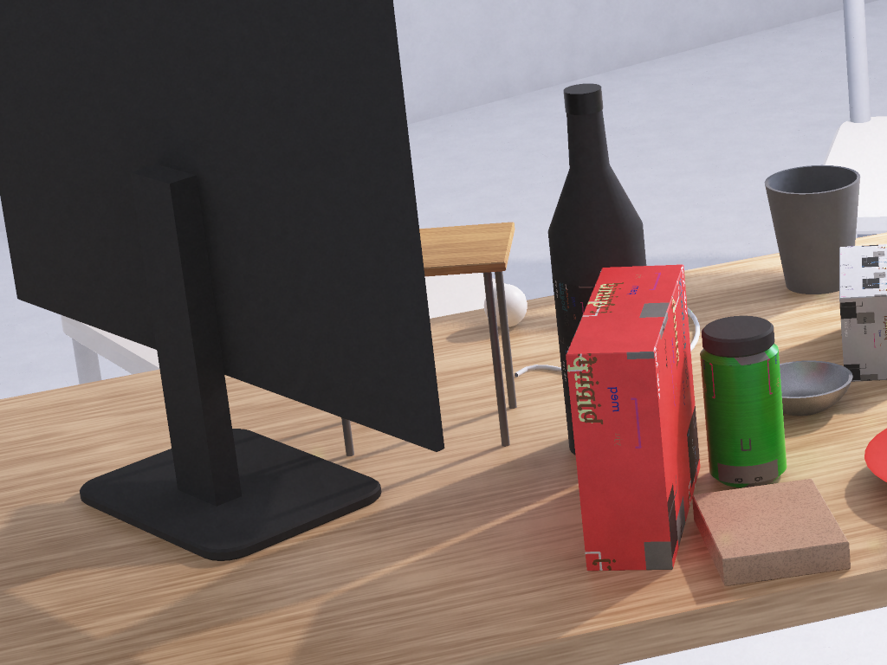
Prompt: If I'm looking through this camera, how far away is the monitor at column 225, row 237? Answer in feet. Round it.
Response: 7 ft.

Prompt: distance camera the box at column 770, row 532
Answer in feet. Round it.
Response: 7 ft.

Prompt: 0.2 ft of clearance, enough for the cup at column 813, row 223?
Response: No.

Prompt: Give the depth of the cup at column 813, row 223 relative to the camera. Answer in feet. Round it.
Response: 8 ft.

